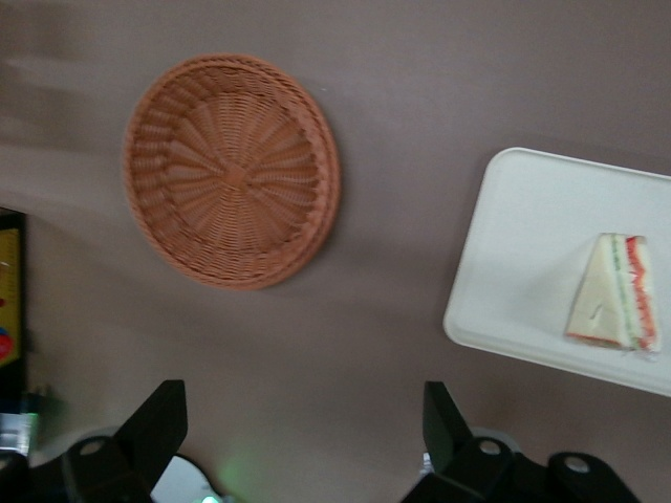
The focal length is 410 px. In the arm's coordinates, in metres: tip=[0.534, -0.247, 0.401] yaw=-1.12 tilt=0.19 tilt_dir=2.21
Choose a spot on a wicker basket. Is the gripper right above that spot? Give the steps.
Wicker basket: pixel (232, 170)
Spot straight below the gripper: (382, 236)
Offset right in the image: about -0.202 m
Offset up in the image: about 0.091 m
Image right, in the arm's axes = (cos(yaw), sin(yaw)) = (cos(-1.12), sin(-1.12)) = (0.436, -0.900)
Image up, in the arm's axes = (-sin(yaw), cos(yaw)) = (0.900, 0.436)
Move = offset right * image right + offset up * image up = -0.202 * (0.436, -0.900) + 0.091 * (0.900, 0.436) = (-0.006, 0.221) m
Goal = tip + move = (0.534, -0.247) + (-0.006, 0.221) = (0.528, -0.026) m
Length of the move = sqrt((-0.006)^2 + 0.221^2) = 0.221 m
Lined up (within 0.02 m)? 0.221 >= 0.02, so no
